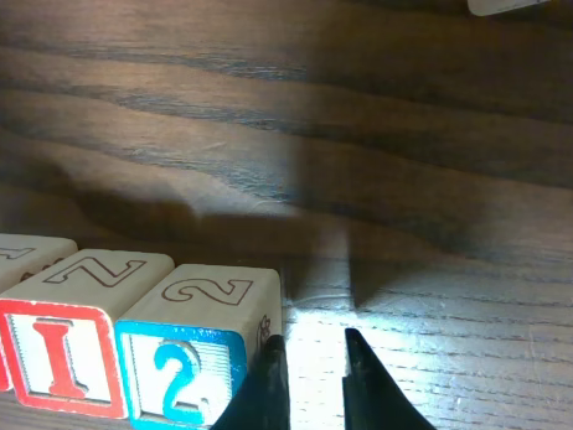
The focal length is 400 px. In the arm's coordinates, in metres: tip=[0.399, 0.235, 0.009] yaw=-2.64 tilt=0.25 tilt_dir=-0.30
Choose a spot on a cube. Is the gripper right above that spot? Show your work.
Cube: at (195, 330)
Spot straight below the gripper: (313, 332)
Offset right in the picture ≈ -0.019 m
Offset up in the picture ≈ 0.015 m
Picture right, in the arm's axes = (cos(yaw), sin(yaw)) = (cos(-2.64), sin(-2.64)) = (-0.877, -0.481)
Picture up, in the arm's axes = (-sin(yaw), cos(yaw)) = (0.481, -0.877)
Move = offset right * picture right + offset up * picture up = -0.019 * (-0.877, -0.481) + 0.015 * (0.481, -0.877) = (0.024, -0.004) m
New position = tip + move = (0.399, 0.235) + (0.024, -0.004) = (0.423, 0.231) m
Length of the move = sqrt(0.024^2 + (-0.004)^2) = 0.024 m
Lined up (within 0.02 m)? 0.024 >= 0.02, so no
